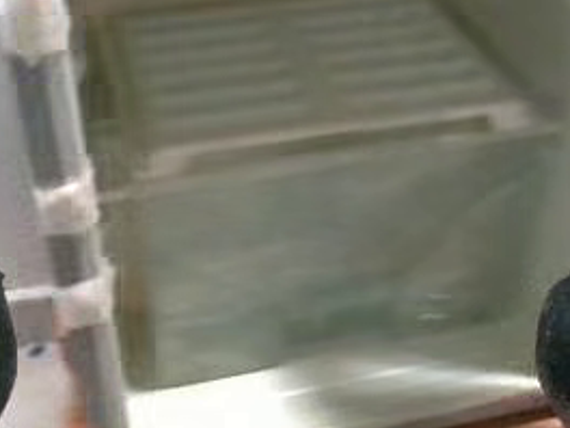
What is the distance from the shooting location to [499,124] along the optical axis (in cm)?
68.7

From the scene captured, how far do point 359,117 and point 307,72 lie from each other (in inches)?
3.18

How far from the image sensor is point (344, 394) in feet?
2.523

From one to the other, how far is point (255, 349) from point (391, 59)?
27.4 centimetres

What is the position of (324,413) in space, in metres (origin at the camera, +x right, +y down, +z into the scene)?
(0.034, 0.172, 0.755)

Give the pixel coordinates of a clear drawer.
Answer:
[333,247]

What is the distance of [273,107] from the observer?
0.682 m

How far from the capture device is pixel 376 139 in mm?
666

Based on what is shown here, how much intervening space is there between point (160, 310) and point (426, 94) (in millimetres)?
272

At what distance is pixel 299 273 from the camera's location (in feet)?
2.423

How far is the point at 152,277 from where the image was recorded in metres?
0.691

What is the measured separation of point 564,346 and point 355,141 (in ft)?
1.870

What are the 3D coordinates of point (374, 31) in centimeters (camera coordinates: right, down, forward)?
(7.7, -15.9, 78.5)

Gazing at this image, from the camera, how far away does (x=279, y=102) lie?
68.8 centimetres

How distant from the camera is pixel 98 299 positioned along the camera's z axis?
570mm
